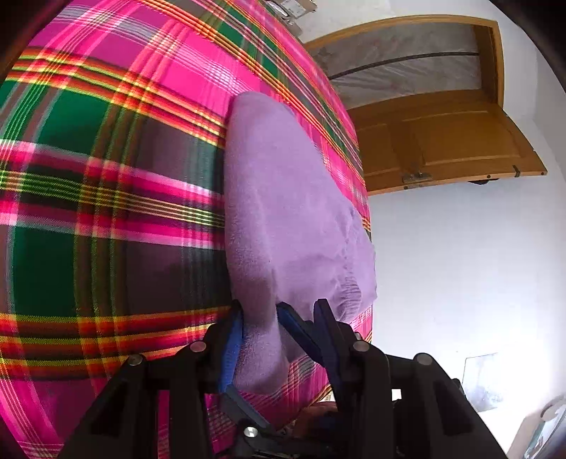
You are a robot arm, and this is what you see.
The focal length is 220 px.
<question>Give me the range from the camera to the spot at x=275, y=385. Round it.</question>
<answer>0.14 m</answer>
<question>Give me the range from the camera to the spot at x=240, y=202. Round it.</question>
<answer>0.14 m</answer>
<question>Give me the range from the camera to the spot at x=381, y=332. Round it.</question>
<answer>1.21 m</answer>
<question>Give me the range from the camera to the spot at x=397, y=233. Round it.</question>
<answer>1.30 m</answer>
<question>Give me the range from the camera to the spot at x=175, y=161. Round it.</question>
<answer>0.11 m</answer>
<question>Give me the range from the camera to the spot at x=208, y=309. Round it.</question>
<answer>0.12 m</answer>
